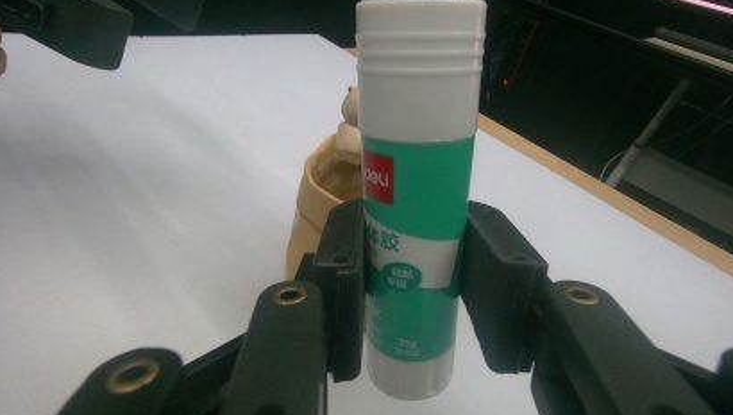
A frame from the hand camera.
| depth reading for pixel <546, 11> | 1.012 m |
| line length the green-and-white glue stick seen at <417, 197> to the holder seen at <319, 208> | 0.082 m |
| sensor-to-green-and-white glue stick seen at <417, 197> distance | 0.081 m |
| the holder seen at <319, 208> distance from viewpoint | 0.157 m |
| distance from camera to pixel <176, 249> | 0.212 m |
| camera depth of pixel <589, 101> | 1.597 m |
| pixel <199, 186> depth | 0.257 m |
